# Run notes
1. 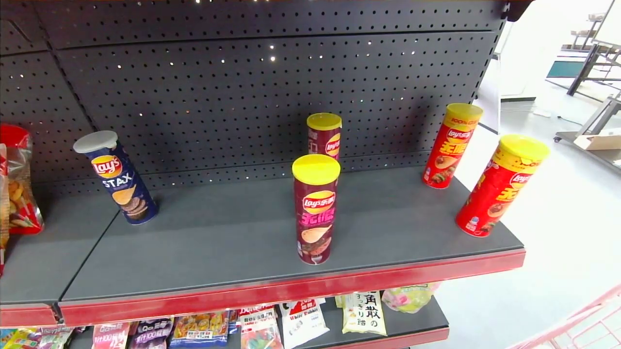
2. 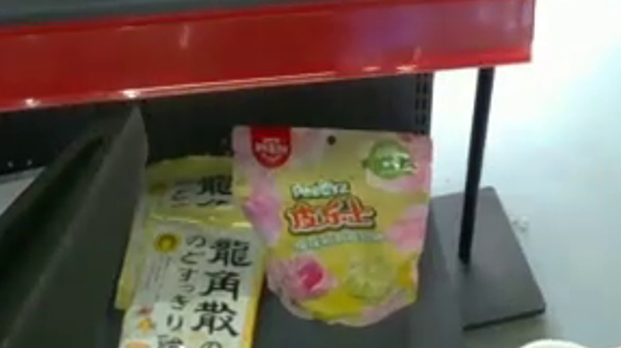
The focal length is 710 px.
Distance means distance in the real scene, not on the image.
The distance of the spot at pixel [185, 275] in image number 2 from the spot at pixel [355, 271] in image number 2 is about 18 cm.
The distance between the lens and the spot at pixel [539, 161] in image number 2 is 158 cm.
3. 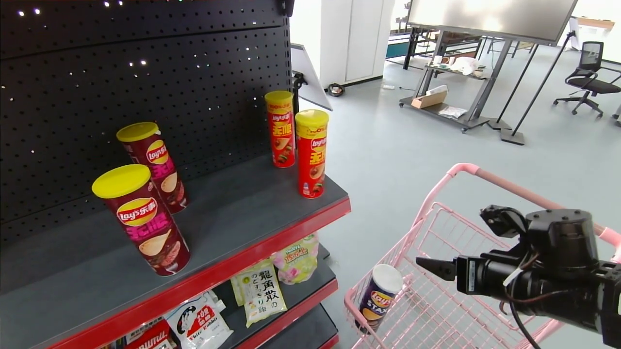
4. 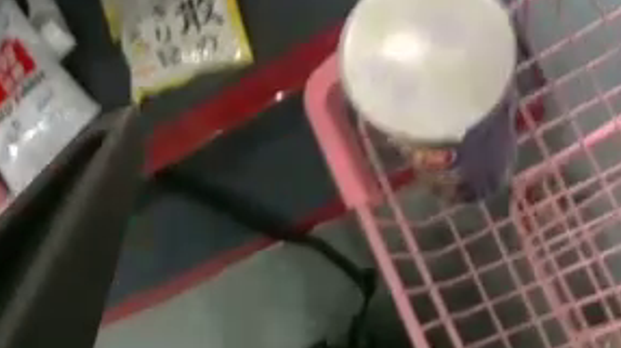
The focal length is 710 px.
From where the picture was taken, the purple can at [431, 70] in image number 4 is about 27 cm away.
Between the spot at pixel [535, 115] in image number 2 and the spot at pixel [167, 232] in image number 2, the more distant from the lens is the spot at pixel [535, 115] in image number 2.
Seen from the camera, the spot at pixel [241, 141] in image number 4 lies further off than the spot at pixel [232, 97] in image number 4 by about 45 cm.
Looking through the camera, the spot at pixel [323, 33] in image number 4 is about 64 cm away.
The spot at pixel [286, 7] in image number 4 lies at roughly 65 cm from the camera.
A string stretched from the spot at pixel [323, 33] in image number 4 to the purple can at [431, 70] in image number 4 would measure 37 cm.
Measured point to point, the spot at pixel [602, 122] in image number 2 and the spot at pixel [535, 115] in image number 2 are 16 cm apart.
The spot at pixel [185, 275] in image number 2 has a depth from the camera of 71 cm.
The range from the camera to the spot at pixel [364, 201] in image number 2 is 60 cm.
